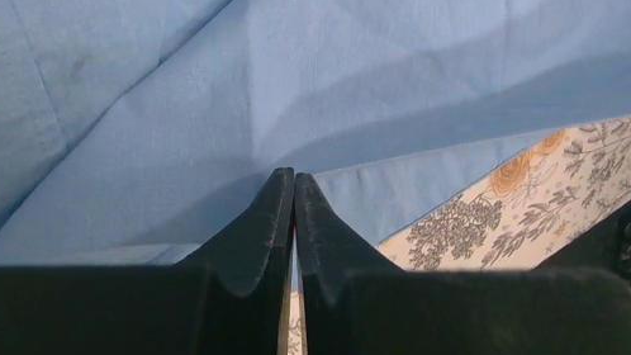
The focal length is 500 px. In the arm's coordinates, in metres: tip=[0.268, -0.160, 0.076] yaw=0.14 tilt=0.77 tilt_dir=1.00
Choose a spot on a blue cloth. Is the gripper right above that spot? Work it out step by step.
Blue cloth: pixel (162, 9)
Where the gripper would land: (249, 151)
Gap right in the image ≈ -0.023 m
Gap up in the image ≈ 0.048 m
Image right, in the arm's axes = (cos(yaw), sin(yaw)) = (cos(0.14), sin(0.14)) = (0.990, 0.140)
Image up, in the arm's axes = (-sin(yaw), cos(yaw)) = (-0.140, 0.990)
Move = gap right × image right + gap up × image up = -0.023 × (0.990, 0.140) + 0.048 × (-0.140, 0.990) = (-0.029, 0.044) m
Target = tip + move = (0.268, -0.160) + (-0.029, 0.044) = (0.239, -0.116) m
Length of the move = √((-0.029)² + 0.044²) = 0.053 m
Lined up (within 0.02 m)? 0.053 ≥ 0.02, so no
